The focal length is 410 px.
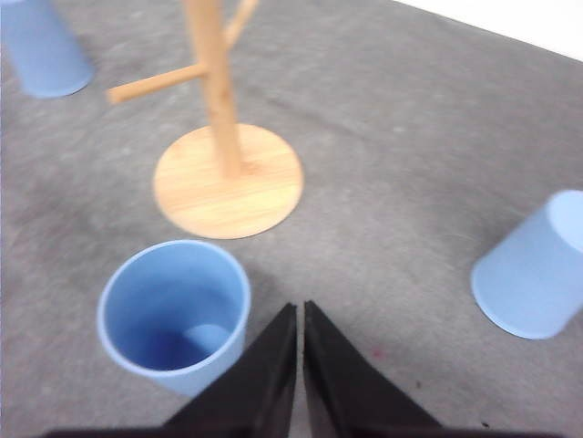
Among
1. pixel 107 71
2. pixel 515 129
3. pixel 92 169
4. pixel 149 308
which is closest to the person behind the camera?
pixel 149 308

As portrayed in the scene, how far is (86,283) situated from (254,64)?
0.350m

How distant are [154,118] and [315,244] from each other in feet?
0.825

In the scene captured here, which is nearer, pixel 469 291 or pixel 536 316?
pixel 536 316

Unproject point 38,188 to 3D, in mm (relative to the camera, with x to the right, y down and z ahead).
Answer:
(-262, -29, 417)

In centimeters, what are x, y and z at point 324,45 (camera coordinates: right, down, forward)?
(3.6, -24.5, 58.7)

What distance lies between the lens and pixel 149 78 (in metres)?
0.268

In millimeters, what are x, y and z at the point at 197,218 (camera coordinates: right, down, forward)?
(-97, 1, 392)

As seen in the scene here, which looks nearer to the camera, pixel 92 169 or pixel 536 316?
pixel 536 316

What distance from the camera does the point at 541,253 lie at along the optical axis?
295 mm

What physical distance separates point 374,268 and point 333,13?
0.444m

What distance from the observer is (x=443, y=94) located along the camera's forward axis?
533 mm

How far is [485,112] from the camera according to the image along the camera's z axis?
0.515 metres

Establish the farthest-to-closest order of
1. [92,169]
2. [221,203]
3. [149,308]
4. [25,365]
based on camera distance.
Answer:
1. [92,169]
2. [221,203]
3. [25,365]
4. [149,308]

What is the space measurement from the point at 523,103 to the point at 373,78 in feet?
0.633

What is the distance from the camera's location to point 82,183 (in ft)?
1.386

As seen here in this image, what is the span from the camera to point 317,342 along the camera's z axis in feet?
0.319

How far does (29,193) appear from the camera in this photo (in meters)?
0.413

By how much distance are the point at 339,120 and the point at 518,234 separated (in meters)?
0.247

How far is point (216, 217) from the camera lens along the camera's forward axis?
15.49 inches

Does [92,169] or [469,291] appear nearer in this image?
[469,291]

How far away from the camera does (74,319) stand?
13.34 inches
